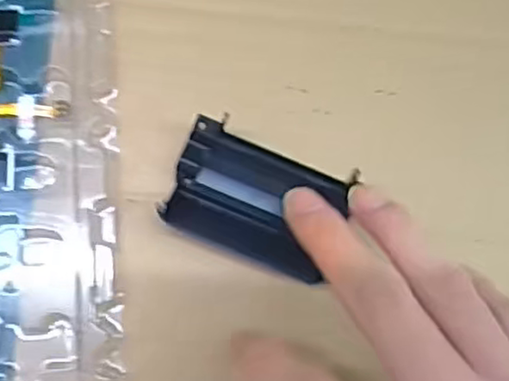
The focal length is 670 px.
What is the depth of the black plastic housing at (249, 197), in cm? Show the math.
Opposite edges: (182, 149), (347, 219)
Actual size: about 7.1 cm
Size in the image = sqrt((347 - 182)^2 + (219 - 149)^2) = 179 px
Depth = focal length * actual size / size in the image = 670 * 7.1 / 179 = 26.6 cm
